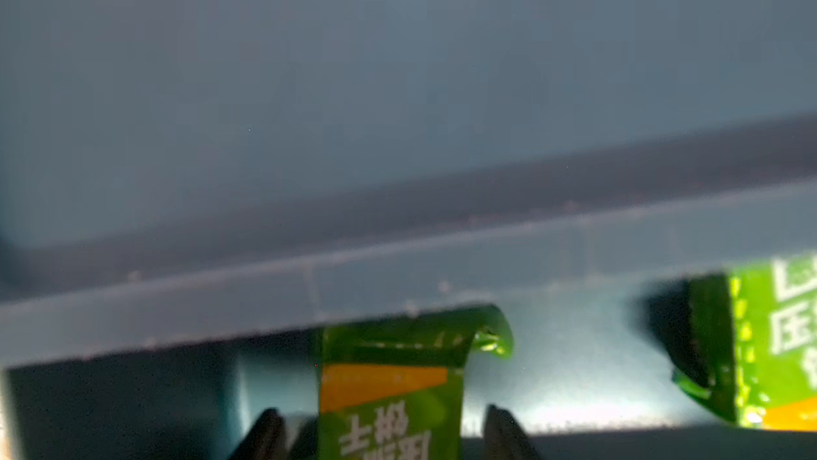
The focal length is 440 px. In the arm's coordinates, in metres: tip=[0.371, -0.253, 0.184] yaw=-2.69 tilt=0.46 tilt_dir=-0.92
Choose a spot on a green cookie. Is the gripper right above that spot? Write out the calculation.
Green cookie: pixel (388, 453)
Where the gripper would land: (390, 424)
Gap right in the image ≈ 0.000 m
Gap up in the image ≈ 0.001 m
Image right, in the arm's axes = (cos(yaw), sin(yaw)) = (cos(-2.69), sin(-2.69)) = (-0.900, -0.436)
Image up, in the arm's axes = (-sin(yaw), cos(yaw)) = (0.436, -0.900)
Move = gap right × image right + gap up × image up = 0.000 × (-0.900, -0.436) + 0.001 × (0.436, -0.900) = (0.000, -0.001) m
Goal = tip + move = (0.371, -0.253) + (0.000, -0.001) = (0.371, -0.254) m
Distance to move = √(0.000² + (-0.001)²) = 0.001 m
Lined up (within 0.02 m)? 0.001 < 0.02, so yes
